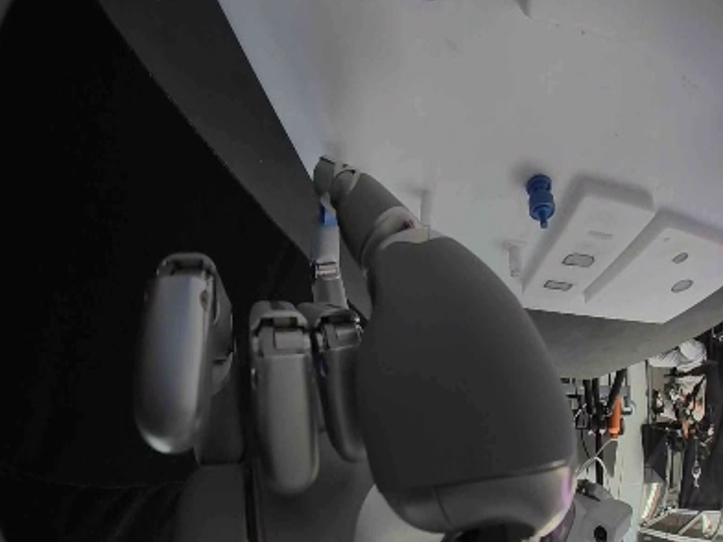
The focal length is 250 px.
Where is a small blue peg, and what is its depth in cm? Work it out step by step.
Pixel: (539, 196)
Edges: (537, 173), (544, 227)
Span in the image = sqrt((544 - 537)^2 + (227 - 173)^2) = 54 px
Actual span ≈ 2.3 cm
Distance = focal length * actual span / span in the image = 250 * 2.3 / 54 = 10.6 cm
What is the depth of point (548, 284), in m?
0.18
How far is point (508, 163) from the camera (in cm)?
11.0
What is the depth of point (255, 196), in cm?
19.2
